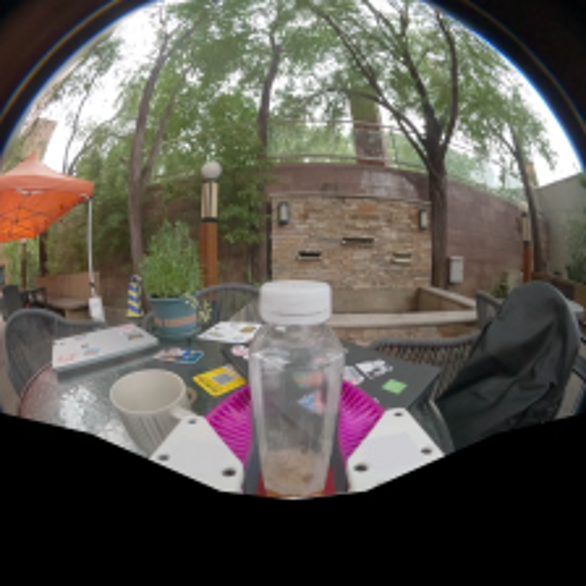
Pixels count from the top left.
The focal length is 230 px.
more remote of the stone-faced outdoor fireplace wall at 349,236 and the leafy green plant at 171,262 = The stone-faced outdoor fireplace wall.
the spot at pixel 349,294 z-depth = 3.5 m.
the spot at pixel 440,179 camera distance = 2.9 m.
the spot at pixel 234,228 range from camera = 2.8 m.
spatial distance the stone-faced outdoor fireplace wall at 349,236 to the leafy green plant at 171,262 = 3.1 m.
